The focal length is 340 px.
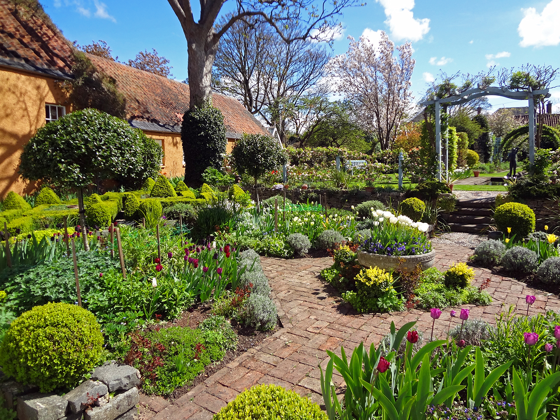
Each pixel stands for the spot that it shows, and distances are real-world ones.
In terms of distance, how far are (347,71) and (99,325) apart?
26601mm

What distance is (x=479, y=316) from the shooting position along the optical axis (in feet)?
14.3

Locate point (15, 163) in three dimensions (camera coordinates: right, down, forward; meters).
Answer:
(-8.71, -1.52, 11.28)

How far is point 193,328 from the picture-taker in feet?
12.9

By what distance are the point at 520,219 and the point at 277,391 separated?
7542mm

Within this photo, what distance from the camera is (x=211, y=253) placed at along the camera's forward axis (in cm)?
512

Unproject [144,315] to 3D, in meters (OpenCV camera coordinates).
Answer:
(-1.56, 1.22, 3.95)

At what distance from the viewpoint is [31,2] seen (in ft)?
41.5

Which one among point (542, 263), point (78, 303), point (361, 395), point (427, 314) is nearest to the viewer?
point (361, 395)

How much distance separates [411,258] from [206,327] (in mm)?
3028

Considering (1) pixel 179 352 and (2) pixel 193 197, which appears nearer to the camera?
(1) pixel 179 352

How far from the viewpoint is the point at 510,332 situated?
3127 millimetres

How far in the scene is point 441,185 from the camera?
1042 centimetres

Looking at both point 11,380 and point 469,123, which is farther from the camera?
point 469,123

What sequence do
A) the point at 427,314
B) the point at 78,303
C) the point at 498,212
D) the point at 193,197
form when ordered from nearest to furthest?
1. the point at 78,303
2. the point at 427,314
3. the point at 498,212
4. the point at 193,197

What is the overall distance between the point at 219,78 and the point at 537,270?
29239mm

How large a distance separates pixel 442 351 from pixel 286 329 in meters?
1.87

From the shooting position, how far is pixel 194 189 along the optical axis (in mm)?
14438

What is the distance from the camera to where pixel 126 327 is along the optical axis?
354 centimetres

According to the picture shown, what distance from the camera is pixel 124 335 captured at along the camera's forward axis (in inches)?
138

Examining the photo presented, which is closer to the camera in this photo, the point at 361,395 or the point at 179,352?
the point at 361,395

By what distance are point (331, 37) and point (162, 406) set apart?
15.2m

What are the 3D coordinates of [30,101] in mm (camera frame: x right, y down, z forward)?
(-8439, -3668, 11570)
